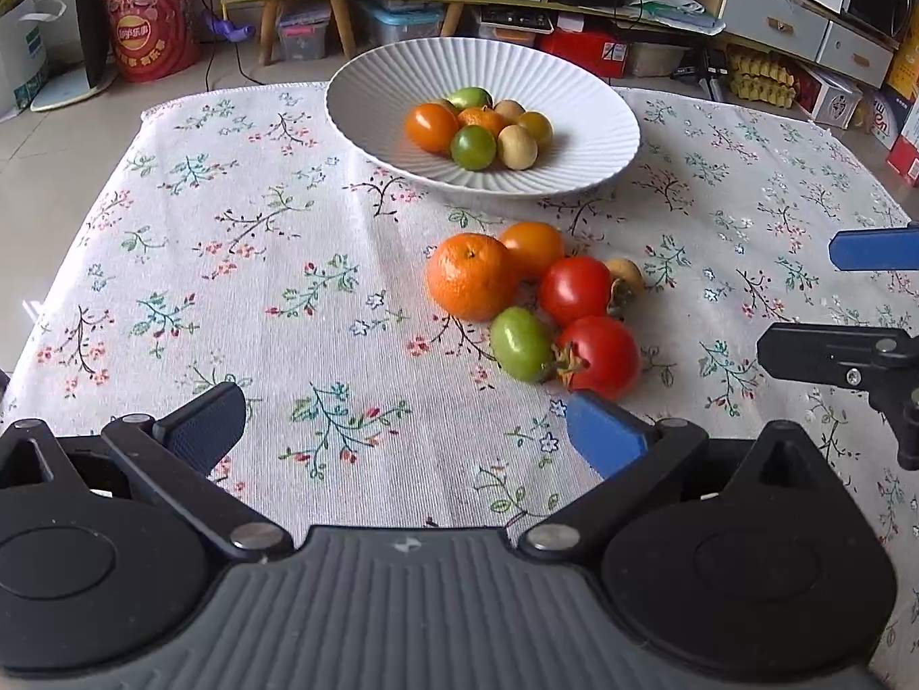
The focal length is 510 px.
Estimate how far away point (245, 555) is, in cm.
5.4
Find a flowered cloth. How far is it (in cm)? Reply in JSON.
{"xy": [260, 244], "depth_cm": 27.1}
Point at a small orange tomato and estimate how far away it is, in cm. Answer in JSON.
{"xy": [533, 248], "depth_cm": 24.3}
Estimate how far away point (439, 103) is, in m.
0.322
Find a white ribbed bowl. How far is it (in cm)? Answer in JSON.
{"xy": [584, 82], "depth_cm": 34.6}
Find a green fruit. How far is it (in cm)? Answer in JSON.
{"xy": [521, 344], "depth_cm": 20.7}
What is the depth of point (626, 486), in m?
0.067
